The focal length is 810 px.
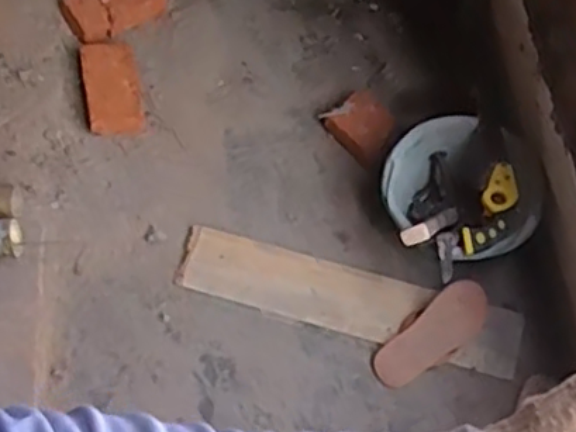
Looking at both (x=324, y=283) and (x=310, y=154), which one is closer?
(x=324, y=283)

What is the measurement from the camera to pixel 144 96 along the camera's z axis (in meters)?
1.645

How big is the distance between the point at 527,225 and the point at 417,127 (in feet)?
0.867

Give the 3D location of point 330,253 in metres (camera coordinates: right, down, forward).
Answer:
(0.078, 0.070, 1.497)

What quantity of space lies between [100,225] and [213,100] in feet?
1.132

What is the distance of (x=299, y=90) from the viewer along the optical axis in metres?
1.686

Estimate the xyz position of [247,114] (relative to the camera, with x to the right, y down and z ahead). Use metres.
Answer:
(-0.084, -0.209, 1.658)

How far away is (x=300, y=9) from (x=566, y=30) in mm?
644

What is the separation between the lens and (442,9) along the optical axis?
161.6cm

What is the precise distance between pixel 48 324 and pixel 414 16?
94.2 cm

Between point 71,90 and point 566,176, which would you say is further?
point 71,90

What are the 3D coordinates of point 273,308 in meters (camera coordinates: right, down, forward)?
(-0.025, 0.165, 1.440)

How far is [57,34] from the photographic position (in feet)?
5.661

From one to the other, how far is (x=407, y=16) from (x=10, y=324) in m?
0.980

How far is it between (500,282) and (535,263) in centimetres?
6.8

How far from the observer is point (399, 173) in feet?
4.806

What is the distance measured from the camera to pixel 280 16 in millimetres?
1755

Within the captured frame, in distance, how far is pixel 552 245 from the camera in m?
1.290

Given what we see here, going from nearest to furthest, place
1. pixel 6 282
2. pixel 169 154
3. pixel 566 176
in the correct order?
1. pixel 566 176
2. pixel 6 282
3. pixel 169 154

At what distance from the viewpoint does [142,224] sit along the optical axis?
1543mm

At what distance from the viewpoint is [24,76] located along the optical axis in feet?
5.488

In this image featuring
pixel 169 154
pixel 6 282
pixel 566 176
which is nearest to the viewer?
pixel 566 176

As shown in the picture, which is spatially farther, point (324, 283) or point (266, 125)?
point (266, 125)
